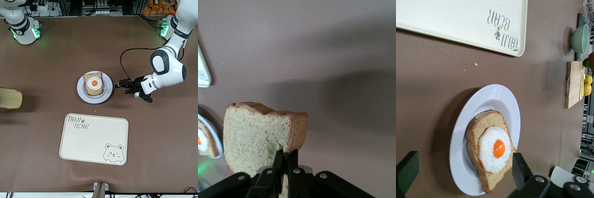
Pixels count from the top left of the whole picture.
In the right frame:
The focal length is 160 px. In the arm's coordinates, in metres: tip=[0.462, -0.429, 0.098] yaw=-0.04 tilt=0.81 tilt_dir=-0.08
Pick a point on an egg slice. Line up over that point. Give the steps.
Egg slice: at (492, 148)
Where the gripper would land: (416, 137)
Gap right in the picture ≈ 0.128 m
Gap up in the picture ≈ -0.046 m
Picture right, in the arm's axes = (cos(yaw), sin(yaw)) = (cos(-0.04), sin(-0.04)) = (0.999, -0.040)
Picture up, in the arm's axes = (-sin(yaw), cos(yaw)) = (0.040, 0.999)
Move = gap right × picture right + gap up × picture up = 0.128 × (0.999, -0.040) + (-0.046) × (0.040, 0.999) = (0.126, -0.051) m
Goal = tip + move = (0.462, -0.429) + (0.126, -0.051) = (0.588, -0.480) m
Distance to move = √(0.126² + (-0.051)²) = 0.136 m
Lined up already (within 0.02 m)? 0.136 ≥ 0.02, so no
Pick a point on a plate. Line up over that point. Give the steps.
Plate: at (507, 103)
Where the gripper would land: (416, 137)
Gap right in the picture ≈ 0.196 m
Gap up in the picture ≈ 0.033 m
Picture right, in the arm's axes = (cos(yaw), sin(yaw)) = (cos(-0.04), sin(-0.04)) = (0.999, -0.040)
Picture up, in the arm's axes = (-sin(yaw), cos(yaw)) = (0.040, 0.999)
Move = gap right × picture right + gap up × picture up = 0.196 × (0.999, -0.040) + 0.033 × (0.040, 0.999) = (0.197, 0.025) m
Goal = tip + move = (0.462, -0.429) + (0.197, 0.025) = (0.659, -0.404) m
Distance to move = √(0.197² + 0.025²) = 0.199 m
Lined up already (within 0.02 m)? 0.199 ≥ 0.02, so no
